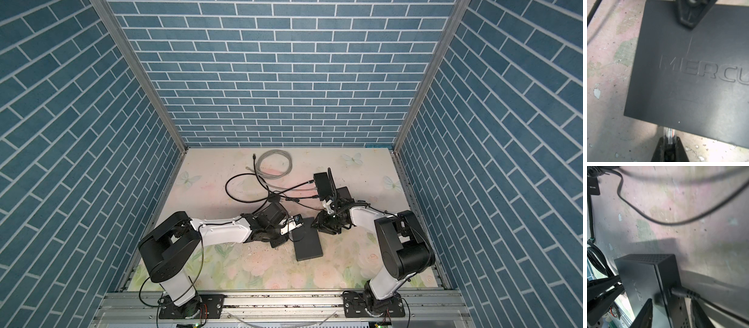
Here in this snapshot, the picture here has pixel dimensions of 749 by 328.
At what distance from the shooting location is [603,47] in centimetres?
12.3

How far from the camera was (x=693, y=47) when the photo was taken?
103 millimetres

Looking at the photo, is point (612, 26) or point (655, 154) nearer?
point (655, 154)

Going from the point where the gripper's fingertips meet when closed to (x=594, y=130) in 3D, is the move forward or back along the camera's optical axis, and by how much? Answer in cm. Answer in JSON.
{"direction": "forward", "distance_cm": 2.1}

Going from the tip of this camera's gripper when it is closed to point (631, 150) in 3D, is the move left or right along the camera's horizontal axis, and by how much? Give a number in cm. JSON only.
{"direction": "left", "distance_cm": 4.3}

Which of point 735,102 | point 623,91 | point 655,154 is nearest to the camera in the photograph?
point 655,154

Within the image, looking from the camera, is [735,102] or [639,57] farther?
[639,57]

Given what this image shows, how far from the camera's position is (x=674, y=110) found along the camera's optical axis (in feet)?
0.324

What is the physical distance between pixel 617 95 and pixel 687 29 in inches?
4.35

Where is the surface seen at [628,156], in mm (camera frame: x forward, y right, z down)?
(101, -46, 83)

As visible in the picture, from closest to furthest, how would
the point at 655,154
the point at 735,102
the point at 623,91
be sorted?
the point at 655,154
the point at 735,102
the point at 623,91

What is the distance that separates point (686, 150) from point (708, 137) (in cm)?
2.7

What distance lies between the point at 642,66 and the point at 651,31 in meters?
0.041

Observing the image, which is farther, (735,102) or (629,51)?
(629,51)

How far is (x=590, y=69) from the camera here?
12.2cm

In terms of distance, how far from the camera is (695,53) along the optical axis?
0.102m

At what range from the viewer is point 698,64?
101mm

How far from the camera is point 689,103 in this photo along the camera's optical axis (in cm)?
9.7

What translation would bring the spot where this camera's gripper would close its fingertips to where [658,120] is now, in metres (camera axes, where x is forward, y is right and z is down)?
(0.010, -0.010, -0.016)

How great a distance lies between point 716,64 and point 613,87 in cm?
12.4

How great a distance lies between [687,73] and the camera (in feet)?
0.333

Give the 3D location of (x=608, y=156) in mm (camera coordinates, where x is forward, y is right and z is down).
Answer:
(104, -71, 85)

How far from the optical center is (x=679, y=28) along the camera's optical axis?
10.8 cm

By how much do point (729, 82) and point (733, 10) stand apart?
0.237 feet

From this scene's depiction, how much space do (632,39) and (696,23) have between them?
7.8cm

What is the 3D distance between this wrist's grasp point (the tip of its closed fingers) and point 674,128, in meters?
0.013

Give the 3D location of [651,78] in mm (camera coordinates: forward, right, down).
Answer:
(107, -19, -2)
